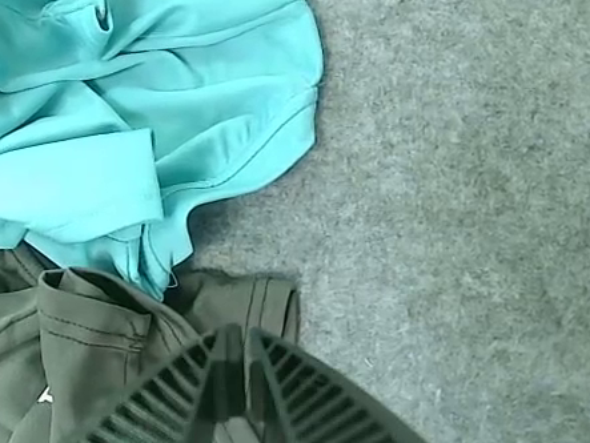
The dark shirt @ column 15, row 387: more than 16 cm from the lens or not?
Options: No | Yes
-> Yes
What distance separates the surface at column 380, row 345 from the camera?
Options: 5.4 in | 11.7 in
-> 11.7 in
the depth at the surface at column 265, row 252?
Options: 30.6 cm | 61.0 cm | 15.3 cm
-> 30.6 cm
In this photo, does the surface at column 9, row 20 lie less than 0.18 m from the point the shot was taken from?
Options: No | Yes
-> No
